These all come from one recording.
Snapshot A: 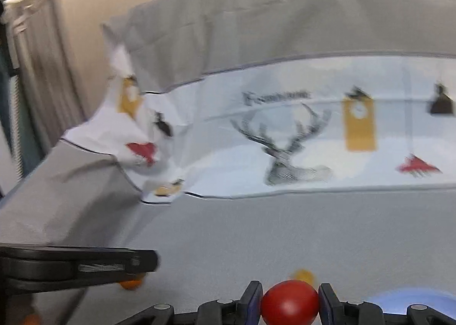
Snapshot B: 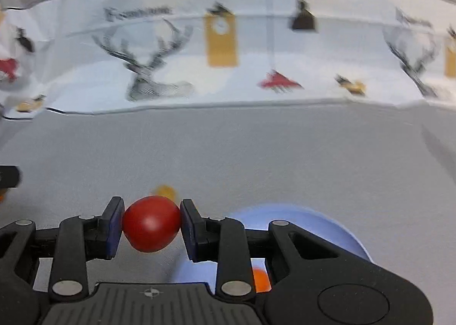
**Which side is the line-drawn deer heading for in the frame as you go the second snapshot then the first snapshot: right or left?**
right

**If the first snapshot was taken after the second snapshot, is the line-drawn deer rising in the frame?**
no

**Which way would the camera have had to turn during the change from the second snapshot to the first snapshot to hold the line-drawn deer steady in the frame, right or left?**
right

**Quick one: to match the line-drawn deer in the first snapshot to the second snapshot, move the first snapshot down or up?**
up

